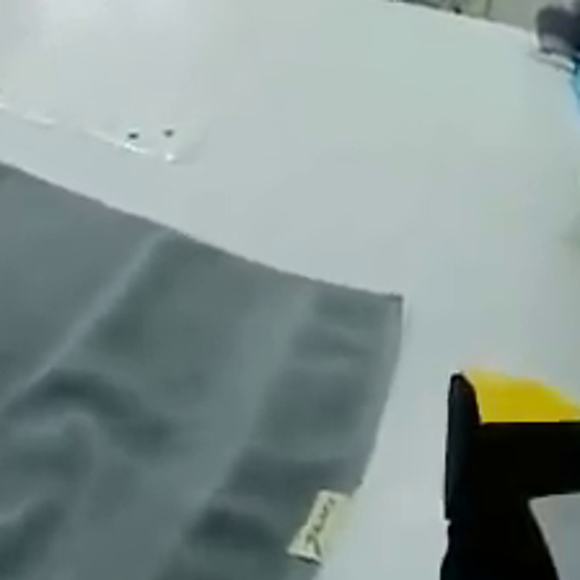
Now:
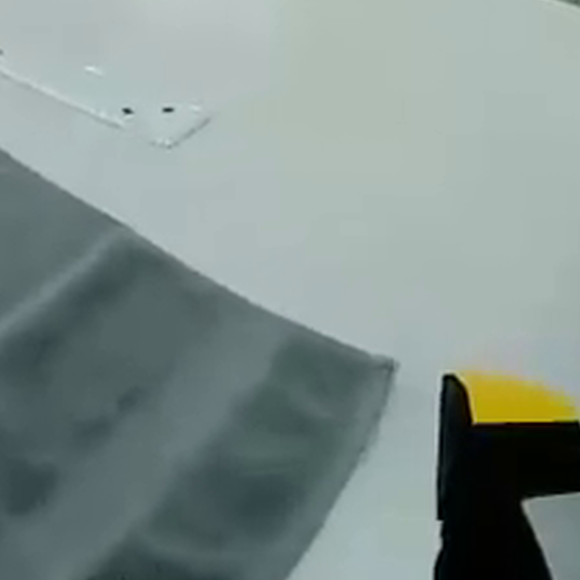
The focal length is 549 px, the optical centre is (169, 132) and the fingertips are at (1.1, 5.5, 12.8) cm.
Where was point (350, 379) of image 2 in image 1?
[373, 313]
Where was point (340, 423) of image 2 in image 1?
[374, 343]
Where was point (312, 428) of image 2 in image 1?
[355, 350]
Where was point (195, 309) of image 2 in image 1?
[241, 280]
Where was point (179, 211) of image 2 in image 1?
[203, 209]
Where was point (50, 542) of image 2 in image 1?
[184, 471]
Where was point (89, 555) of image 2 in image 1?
[216, 474]
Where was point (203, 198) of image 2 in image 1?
[220, 198]
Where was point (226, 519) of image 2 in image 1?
[313, 422]
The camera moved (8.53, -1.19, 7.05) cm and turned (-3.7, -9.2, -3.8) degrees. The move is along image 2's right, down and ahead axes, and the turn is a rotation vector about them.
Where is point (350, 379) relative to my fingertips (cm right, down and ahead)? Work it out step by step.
In image 1: (373, 313)
Lens distortion: large, but it mostly cancels out here
With the camera's turn undone = (373, 313) rotated by (3.7, 9.2, 3.8) degrees = (463, 303)
Parallax in x = 463 - 350 = 113 px
Pixels from centre = 463 - 169 = 294 px
Depth = (focal length * move right - pixels from centre * move ahead) / parallax = (549 * 8.53 - 294 * 7.05) / 113 = (4682.97 - 2072.7) / 113 = 2610.27 / 113 = 23.1 cm
Right of the camera ≈ 8.6 cm
Down from the camera ≈ 11.8 cm
Offset = (right, down, depth) - fingertips = (8.6, 11.8, 23.1) - (1.1, 5.5, 12.8) = (7.5, 6.3, 10.3) cm
If I closed now, would that point be between the fingertips? no
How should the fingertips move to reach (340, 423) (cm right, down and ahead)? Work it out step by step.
In image 1: (374, 343)
Lens distortion: large, but it mostly cancels out here
With the camera's turn undone = (374, 343) rotated by (3.7, 9.2, 3.8) degrees = (461, 334)
Parallax in x = 461 - 340 = 121 px
Pixels from centre = 461 - 169 = 292 px
Depth = (focal length * move right - pixels from centre * move ahead) / parallax = (549 * 8.53 - 292 * 7.05) / 121 = (4682.97 - 2058.6) / 121 = 2624.37 / 121 = 21.7 cm
Right of the camera ≈ 7.8 cm
Down from the camera ≈ 13.3 cm
Offset = (right, down, depth) - fingertips = (7.8, 13.3, 21.7) - (1.1, 5.5, 12.8) = (6.7, 7.8, 8.9) cm
If I closed now, would that point be between the fingertips? no
